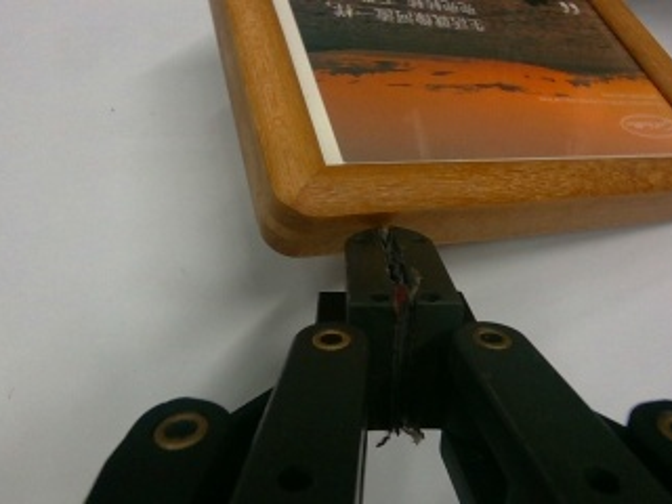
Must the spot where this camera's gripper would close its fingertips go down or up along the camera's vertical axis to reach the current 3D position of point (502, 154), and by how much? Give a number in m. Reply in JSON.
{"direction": "up", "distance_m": 0.033}

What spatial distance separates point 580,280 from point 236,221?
0.393 ft

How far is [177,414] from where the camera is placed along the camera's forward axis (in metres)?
0.06

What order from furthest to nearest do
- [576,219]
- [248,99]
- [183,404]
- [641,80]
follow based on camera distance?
[641,80]
[576,219]
[248,99]
[183,404]

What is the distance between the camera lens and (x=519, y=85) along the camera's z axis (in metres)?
0.14

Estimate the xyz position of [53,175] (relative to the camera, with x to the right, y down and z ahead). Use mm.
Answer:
(-103, -28, 166)

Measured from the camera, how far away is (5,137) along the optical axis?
17.4cm

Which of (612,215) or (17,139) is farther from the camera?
(17,139)

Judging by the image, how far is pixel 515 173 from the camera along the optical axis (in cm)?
11.1

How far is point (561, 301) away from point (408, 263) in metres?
0.09

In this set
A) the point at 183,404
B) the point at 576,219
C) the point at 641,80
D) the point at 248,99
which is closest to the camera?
the point at 183,404

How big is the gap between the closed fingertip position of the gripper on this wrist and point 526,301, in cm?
6.4

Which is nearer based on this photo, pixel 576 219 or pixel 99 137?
pixel 576 219

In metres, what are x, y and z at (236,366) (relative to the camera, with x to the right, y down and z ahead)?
(-0.030, 0.034, 0.137)

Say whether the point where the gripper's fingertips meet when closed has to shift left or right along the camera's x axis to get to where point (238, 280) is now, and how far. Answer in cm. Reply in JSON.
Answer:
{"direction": "left", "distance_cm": 4.3}

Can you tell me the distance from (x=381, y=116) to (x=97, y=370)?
0.11m

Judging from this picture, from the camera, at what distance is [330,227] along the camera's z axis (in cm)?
9.7

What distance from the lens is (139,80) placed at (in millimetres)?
189

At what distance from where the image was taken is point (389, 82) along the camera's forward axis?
125 millimetres

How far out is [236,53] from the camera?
115 mm

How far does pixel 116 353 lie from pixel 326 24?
116 mm

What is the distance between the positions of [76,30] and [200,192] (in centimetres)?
10.9

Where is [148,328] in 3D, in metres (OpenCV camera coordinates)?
(-0.058, 0.024, 0.141)

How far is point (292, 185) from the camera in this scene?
0.09m

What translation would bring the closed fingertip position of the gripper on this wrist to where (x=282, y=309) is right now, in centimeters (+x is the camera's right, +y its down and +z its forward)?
(-2.8, 1.1, 3.2)

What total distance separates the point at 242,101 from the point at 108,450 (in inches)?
3.96
